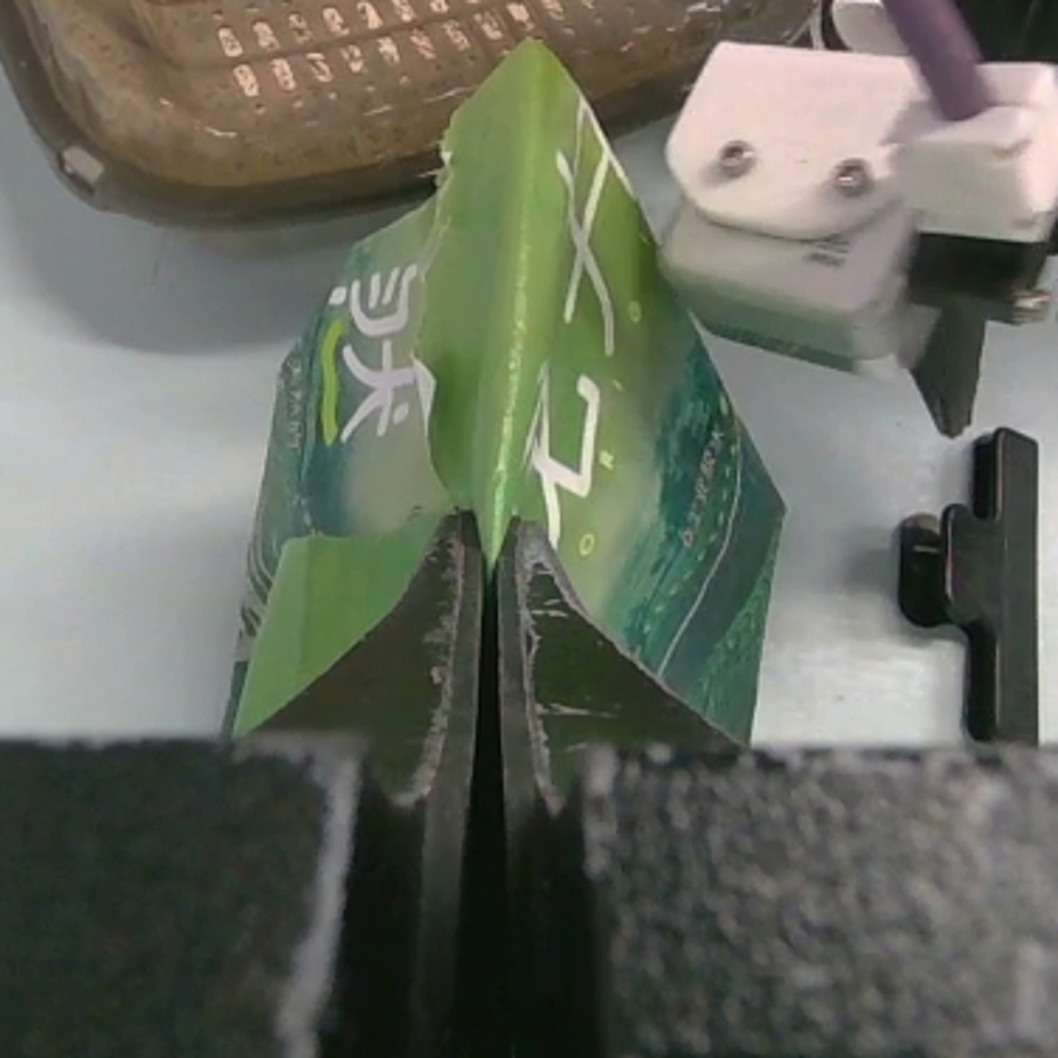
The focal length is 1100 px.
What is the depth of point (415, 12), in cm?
31.6
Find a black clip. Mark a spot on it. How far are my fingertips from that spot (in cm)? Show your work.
Where the fingertips would meet: at (488, 530), depth ≈ 14.9 cm
Black clip: at (972, 561), depth ≈ 33.5 cm
Ahead = object depth − fingertip depth = 33.5 − 14.9 = 18.6 cm
Right of the fingertips ≈ 14.6 cm
Down from the fingertips ≈ 3.2 cm
Distance = √(ahead² + right² + down²) = √(18.6² + 14.6² + 3.2²) = 23.9 cm
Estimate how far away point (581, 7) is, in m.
0.32
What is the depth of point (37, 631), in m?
0.31
